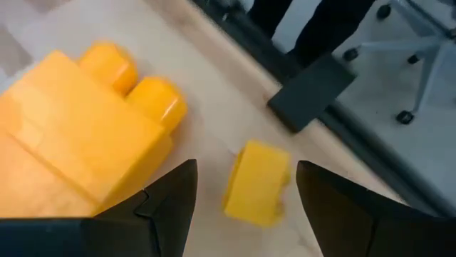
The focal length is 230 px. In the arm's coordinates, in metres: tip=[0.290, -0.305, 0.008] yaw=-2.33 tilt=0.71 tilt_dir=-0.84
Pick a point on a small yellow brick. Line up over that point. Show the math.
Small yellow brick: at (256, 182)
Going straight down, the gripper lands at: (250, 171)
Gap right in the picture: about 0.000 m
Gap up in the picture: about -0.008 m
Picture right, in the arm's axes = (cos(yaw), sin(yaw)) = (cos(-2.33), sin(-2.33)) = (-0.688, -0.725)
Picture up, in the arm's axes = (-sin(yaw), cos(yaw)) = (0.725, -0.688)
Move = gap right * picture right + gap up * picture up = 0.000 * (-0.688, -0.725) + (-0.008) * (0.725, -0.688) = (-0.006, 0.006) m
Target = tip + move = (0.290, -0.305) + (-0.006, 0.006) = (0.284, -0.299) m
Distance to move = sqrt((-0.006)^2 + 0.006^2) = 0.008 m
Lined up before moving (within 0.02 m)? 0.008 < 0.02, so yes
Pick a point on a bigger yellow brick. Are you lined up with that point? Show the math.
Bigger yellow brick: at (78, 125)
Going straight down, the gripper lands at: (250, 171)
Gap right in the picture: about -0.075 m
Gap up in the picture: about 0.015 m
Picture right, in the arm's axes = (cos(yaw), sin(yaw)) = (cos(-2.33), sin(-2.33)) = (-0.688, -0.725)
Picture up, in the arm's axes = (-sin(yaw), cos(yaw)) = (0.725, -0.688)
Move = gap right * picture right + gap up * picture up = -0.075 * (-0.688, -0.725) + 0.015 * (0.725, -0.688) = (0.062, 0.044) m
Target = tip + move = (0.290, -0.305) + (0.062, 0.044) = (0.352, -0.261) m
Distance to move = sqrt(0.062^2 + 0.044^2) = 0.076 m
Lined up (within 0.02 m)? 0.076 >= 0.02, so no
